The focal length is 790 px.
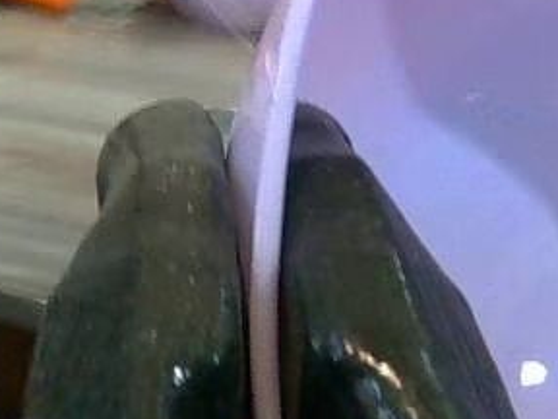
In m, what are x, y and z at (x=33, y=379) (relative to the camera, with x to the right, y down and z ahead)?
(-0.018, 0.013, 0.058)

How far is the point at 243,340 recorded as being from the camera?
0.208 ft

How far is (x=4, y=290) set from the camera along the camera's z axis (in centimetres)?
30.9

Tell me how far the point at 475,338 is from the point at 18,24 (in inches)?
27.10

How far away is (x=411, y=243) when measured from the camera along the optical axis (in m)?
0.067

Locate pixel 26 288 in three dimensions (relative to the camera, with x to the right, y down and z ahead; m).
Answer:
(-0.102, 0.032, 0.310)

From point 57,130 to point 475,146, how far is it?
36.6 cm

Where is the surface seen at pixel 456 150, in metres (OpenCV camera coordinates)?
(0.028, -0.010, 0.134)

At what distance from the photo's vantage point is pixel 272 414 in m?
0.066

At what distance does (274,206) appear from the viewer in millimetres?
66

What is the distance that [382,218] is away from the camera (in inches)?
2.68

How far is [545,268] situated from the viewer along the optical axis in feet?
0.480

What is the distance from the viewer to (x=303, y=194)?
0.228 feet

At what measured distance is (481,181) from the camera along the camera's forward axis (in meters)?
0.138

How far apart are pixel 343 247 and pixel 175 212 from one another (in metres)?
0.014
